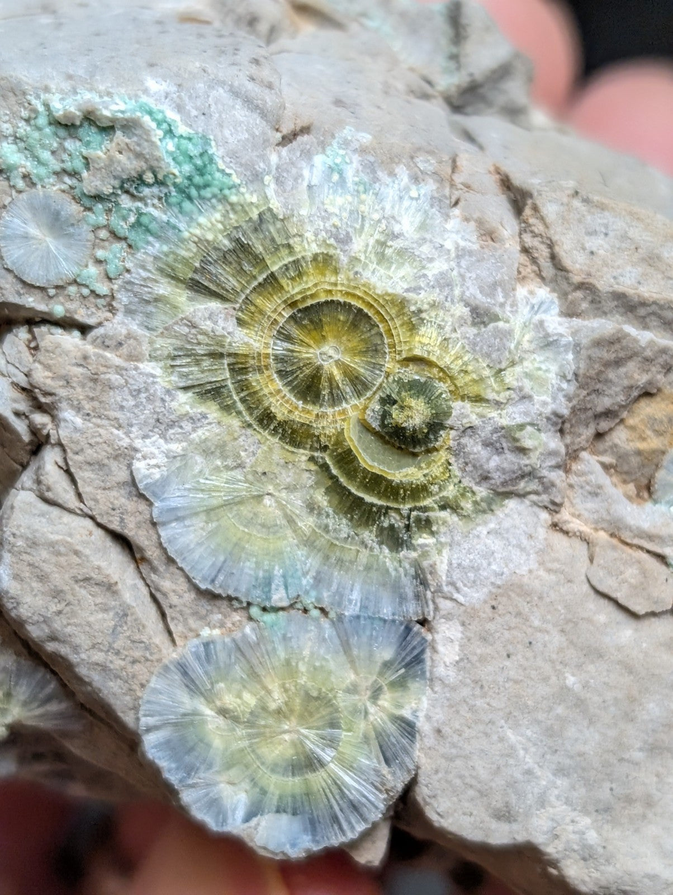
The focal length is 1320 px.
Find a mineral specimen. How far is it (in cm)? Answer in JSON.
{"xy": [291, 728], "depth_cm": 10.0}
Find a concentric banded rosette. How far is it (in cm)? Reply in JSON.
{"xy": [322, 392], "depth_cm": 10.2}
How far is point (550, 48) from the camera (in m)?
0.152
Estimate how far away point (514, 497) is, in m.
0.105
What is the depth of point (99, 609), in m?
0.102
